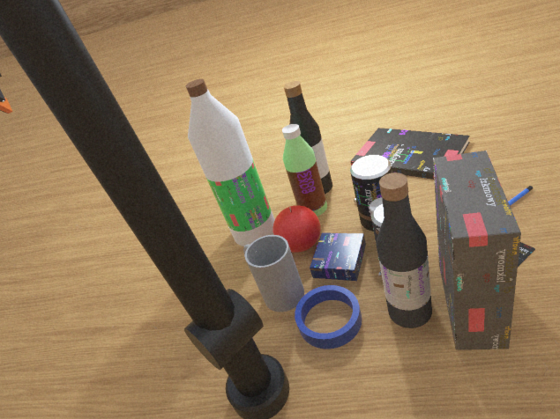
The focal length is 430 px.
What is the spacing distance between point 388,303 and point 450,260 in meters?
0.135

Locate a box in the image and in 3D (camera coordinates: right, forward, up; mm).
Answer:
[475,250], at (198, 429, -41)

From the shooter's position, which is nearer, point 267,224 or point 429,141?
point 267,224

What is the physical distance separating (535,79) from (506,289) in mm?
752

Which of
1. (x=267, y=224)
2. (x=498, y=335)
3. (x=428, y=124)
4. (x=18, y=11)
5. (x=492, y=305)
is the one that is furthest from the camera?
(x=428, y=124)

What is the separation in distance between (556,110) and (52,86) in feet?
3.087

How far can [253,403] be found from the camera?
521mm

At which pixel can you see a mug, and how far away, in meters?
(275, 275), 0.614 meters

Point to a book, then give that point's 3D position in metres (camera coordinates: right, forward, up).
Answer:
(412, 150), at (0.274, 0.880, 0.123)

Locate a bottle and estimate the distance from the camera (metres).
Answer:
(302,171), 0.757 metres

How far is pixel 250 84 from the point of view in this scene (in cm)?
145.8

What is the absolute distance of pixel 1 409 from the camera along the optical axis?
2.172 feet

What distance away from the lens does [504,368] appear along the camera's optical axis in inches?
20.02

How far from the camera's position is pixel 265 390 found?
53.0 cm

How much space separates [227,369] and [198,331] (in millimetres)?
79

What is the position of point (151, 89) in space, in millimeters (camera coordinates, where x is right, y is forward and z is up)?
(-520, 1716, 486)

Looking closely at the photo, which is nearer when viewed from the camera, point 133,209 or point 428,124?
point 133,209

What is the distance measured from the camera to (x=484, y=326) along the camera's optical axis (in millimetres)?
503

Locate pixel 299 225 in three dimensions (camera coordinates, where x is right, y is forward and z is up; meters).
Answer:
(0.032, 0.708, -0.027)

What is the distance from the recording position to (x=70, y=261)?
924mm

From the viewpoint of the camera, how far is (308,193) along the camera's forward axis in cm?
78.6
